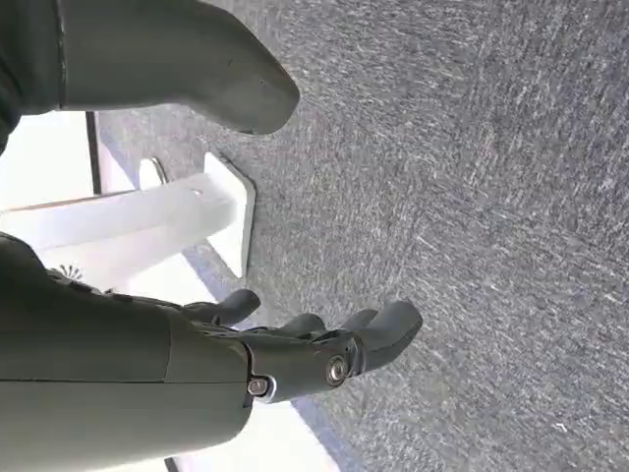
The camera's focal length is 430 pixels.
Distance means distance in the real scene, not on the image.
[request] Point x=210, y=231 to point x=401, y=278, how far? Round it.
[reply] Somewhere around 23 in.
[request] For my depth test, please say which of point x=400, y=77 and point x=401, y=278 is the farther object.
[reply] point x=401, y=278
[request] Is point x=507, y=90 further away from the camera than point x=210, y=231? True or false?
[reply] False.
